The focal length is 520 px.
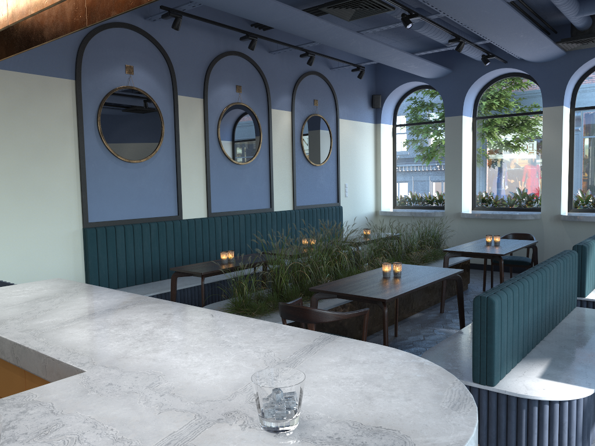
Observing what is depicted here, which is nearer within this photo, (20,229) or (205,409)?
(205,409)

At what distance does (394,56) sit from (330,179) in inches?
91.1

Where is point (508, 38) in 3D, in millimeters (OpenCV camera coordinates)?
(2725, -2381, 6649)

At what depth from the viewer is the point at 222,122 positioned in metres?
6.90

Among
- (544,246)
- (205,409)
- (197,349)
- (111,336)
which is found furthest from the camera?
(544,246)

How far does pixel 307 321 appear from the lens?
3341mm

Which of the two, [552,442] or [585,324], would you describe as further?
[585,324]

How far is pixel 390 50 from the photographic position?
7.36m

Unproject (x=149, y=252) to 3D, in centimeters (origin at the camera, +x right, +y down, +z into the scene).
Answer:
(-172, 34, 598)

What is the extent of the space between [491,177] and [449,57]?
224cm

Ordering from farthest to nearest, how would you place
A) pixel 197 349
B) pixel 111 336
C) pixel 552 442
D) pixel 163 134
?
pixel 163 134
pixel 552 442
pixel 111 336
pixel 197 349

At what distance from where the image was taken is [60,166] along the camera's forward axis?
522 centimetres

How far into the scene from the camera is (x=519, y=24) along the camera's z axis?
243 inches

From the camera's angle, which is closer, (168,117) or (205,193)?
(168,117)

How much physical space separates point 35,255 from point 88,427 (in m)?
4.53

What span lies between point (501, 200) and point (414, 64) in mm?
2931

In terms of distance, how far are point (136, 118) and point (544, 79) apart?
6230 millimetres

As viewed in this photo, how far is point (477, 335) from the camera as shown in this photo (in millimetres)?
2849

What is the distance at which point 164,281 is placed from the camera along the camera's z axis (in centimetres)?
605

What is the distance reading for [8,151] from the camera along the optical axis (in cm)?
483

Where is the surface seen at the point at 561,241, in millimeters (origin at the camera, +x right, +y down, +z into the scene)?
(4156, 289, 8127)

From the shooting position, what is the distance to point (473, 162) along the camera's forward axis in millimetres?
9375

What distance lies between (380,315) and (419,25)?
3802 mm
